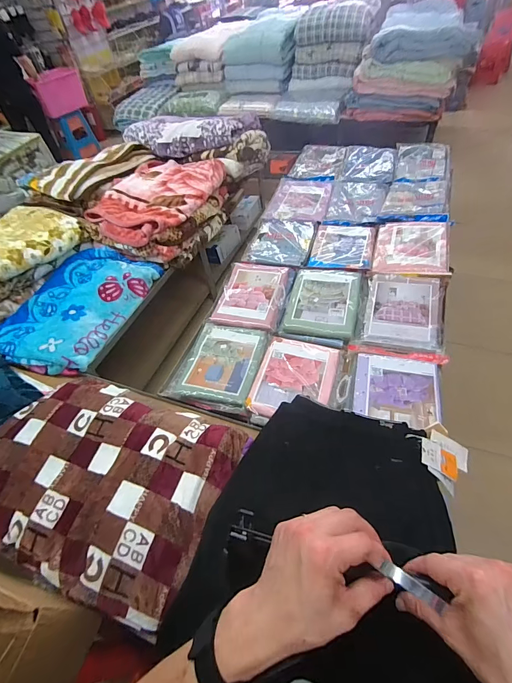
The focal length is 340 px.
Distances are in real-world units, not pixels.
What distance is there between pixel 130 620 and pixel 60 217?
1682mm

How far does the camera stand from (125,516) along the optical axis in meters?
0.839

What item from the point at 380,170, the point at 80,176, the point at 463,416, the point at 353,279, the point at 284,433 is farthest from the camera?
the point at 380,170

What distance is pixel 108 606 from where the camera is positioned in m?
0.796

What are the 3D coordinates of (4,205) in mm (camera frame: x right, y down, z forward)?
(-1652, -889, 2252)

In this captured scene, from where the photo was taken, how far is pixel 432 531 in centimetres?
75.5

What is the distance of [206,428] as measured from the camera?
0.990 m

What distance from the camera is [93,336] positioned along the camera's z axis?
1.407 meters

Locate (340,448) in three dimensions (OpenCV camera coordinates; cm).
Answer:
(22.9, 28.9, 92.5)

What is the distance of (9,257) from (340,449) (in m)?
1.510

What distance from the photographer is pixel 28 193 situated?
70.13 inches

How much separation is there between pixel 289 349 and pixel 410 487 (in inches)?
22.80

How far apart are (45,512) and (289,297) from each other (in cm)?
106.7

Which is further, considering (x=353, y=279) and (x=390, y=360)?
(x=353, y=279)

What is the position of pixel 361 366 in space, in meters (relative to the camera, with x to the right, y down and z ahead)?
(0.357, 0.086, 1.162)

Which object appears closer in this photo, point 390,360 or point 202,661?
point 202,661

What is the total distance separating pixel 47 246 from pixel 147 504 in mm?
1293

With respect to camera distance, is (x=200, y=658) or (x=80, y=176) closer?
(x=200, y=658)

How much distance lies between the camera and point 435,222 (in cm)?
157.5

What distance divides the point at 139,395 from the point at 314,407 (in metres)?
0.590

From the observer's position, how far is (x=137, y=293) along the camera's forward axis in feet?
5.164

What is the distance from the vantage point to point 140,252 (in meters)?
1.627

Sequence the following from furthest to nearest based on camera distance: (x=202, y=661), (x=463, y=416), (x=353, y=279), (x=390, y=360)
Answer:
(x=463, y=416)
(x=353, y=279)
(x=390, y=360)
(x=202, y=661)
